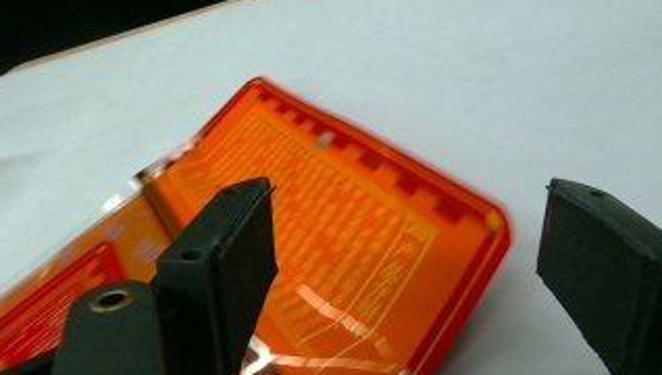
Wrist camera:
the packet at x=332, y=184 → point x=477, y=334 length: 82 mm
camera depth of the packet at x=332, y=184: 186 mm
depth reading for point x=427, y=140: 197 mm
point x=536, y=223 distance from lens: 149 mm
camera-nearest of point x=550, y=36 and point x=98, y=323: point x=98, y=323
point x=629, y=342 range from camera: 69 mm
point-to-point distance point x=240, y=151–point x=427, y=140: 92 mm
